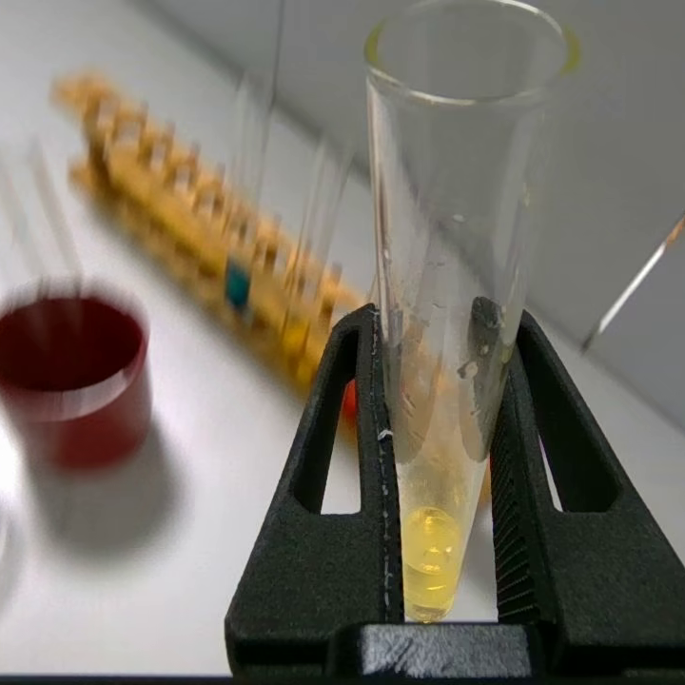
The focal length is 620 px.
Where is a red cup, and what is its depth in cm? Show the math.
Position in the image: (62, 339)
Edge pixels: (56, 285), (67, 469)
Apparent size = sqrt((67 - 56)^2 + (469 - 285)^2) = 184 px
True size ≈ 10.5 cm
Depth = focal length * true size / apparent size = 620 * 10.5 / 184 = 35.4 cm
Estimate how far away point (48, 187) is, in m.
0.489
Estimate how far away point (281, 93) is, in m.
0.626
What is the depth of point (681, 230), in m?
0.419
